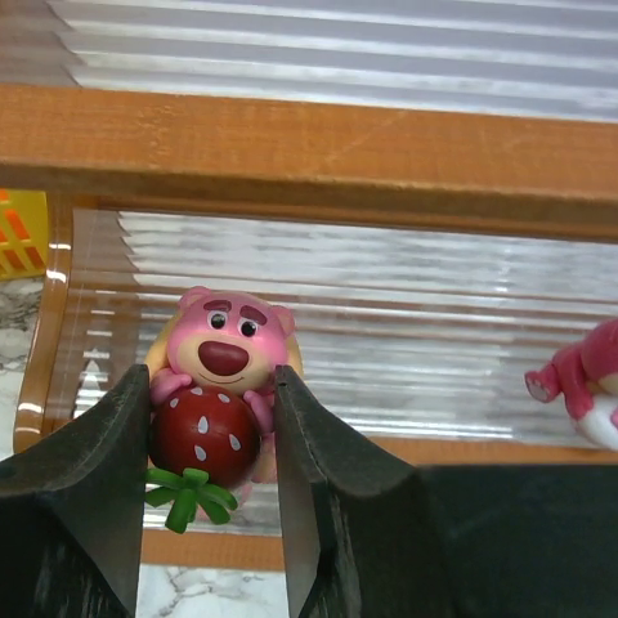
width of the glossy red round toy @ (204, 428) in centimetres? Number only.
2.9
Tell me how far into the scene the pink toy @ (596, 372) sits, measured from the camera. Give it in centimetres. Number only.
19.2
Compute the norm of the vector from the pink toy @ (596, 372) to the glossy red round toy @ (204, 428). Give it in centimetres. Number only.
16.1
